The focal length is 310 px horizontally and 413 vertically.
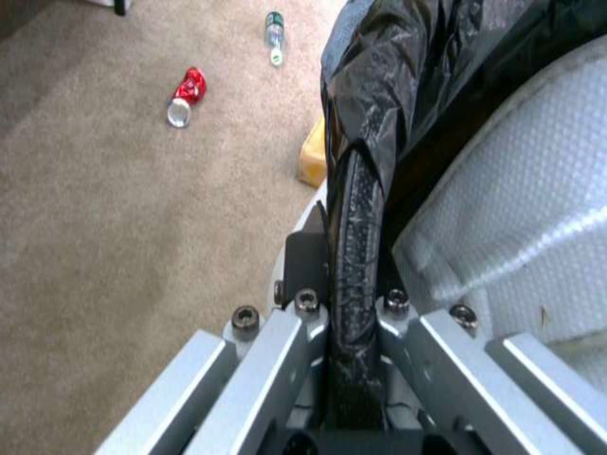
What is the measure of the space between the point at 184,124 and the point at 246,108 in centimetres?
17.9

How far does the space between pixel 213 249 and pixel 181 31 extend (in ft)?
1.783

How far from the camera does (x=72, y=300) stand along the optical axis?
477 millimetres

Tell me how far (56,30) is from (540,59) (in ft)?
3.032

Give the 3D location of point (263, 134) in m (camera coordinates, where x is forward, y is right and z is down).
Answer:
(0.801, -0.097, -0.175)

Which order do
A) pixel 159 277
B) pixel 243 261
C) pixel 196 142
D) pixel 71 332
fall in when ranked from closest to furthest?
pixel 71 332 < pixel 159 277 < pixel 243 261 < pixel 196 142

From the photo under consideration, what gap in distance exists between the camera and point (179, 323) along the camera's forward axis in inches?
20.66

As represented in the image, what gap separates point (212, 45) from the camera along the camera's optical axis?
2.918ft

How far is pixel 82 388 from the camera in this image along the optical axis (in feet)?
1.425

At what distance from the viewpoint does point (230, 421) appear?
0.196 ft

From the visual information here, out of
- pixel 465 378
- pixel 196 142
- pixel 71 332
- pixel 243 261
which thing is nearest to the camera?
pixel 465 378

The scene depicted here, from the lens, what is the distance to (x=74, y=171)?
1.877ft

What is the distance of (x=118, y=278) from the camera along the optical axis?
521 millimetres

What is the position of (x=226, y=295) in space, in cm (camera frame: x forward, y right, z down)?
(57.7, -13.9, 9.8)

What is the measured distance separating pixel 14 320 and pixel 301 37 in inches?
38.77

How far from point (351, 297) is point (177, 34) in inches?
37.01

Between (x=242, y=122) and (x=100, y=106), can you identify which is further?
(x=242, y=122)

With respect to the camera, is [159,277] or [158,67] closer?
[159,277]

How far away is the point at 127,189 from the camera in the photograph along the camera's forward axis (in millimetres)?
598

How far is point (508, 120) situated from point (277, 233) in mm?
560

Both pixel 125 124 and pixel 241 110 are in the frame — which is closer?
pixel 125 124

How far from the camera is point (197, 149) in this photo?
0.703m

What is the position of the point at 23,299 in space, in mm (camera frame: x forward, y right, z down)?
(449, -405, 82)
